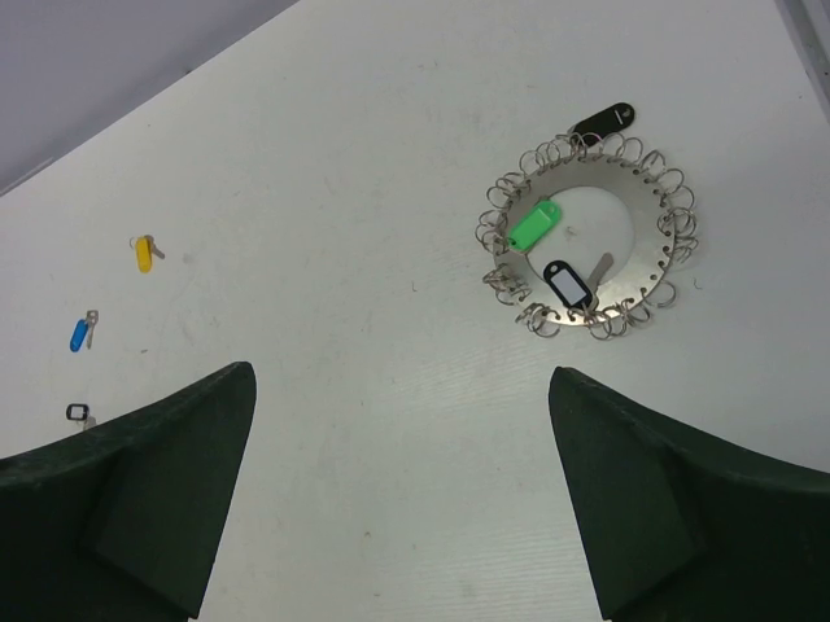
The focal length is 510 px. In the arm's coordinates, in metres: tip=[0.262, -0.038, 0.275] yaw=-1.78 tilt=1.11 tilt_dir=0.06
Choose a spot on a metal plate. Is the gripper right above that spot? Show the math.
Metal plate: pixel (624, 180)
Spot straight below the gripper: (574, 392)
Offset right in the picture ≈ 0.047 m
Offset up in the picture ≈ 0.163 m
Picture right, in the arm's axes = (cos(yaw), sin(yaw)) = (cos(-1.78), sin(-1.78)) = (-0.208, -0.978)
Picture up, in the arm's axes = (-sin(yaw), cos(yaw)) = (0.978, -0.208)
Move = offset right · picture right + offset up · picture up = 0.047 · (-0.208, -0.978) + 0.163 · (0.978, -0.208) = (0.150, -0.080) m
Target = tip + move = (0.262, -0.038) + (0.150, -0.080) = (0.412, -0.118) m
Distance to move = √(0.150² + (-0.080)²) = 0.170 m
Lined up (within 0.02 m)? 0.170 ≥ 0.02, so no
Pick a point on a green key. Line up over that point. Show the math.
Green key: pixel (546, 214)
Spot straight below the gripper: (574, 392)
Offset right in the picture ≈ -0.014 m
Offset up in the picture ≈ 0.143 m
Picture right, in the arm's axes = (cos(yaw), sin(yaw)) = (cos(-1.78), sin(-1.78)) = (-0.208, -0.978)
Picture up, in the arm's axes = (-sin(yaw), cos(yaw)) = (0.978, -0.208)
Move = offset right · picture right + offset up · picture up = -0.014 · (-0.208, -0.978) + 0.143 · (0.978, -0.208) = (0.143, -0.016) m
Target = tip + move = (0.262, -0.038) + (0.143, -0.016) = (0.405, -0.054) m
Distance to move = √(0.143² + (-0.016)²) = 0.144 m
Lined up to begin with (within 0.02 m)? 0.144 ≥ 0.02, so no
